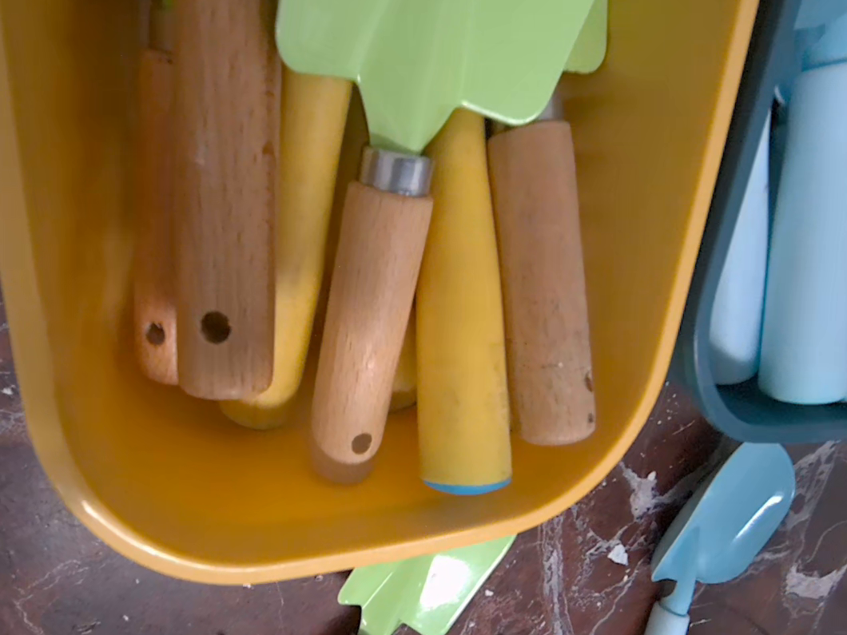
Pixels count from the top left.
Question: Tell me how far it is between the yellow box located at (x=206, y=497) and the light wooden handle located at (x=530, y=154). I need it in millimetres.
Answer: About 120 millimetres, straight-line.

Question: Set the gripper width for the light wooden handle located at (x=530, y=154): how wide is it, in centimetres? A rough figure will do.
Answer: Around 2 centimetres, I'd say.

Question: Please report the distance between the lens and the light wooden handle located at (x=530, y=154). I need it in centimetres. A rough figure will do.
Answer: Roughly 14 centimetres from the viewpoint.

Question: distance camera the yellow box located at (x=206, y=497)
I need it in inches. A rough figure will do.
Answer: The yellow box located at (x=206, y=497) sits about 6 inches away.

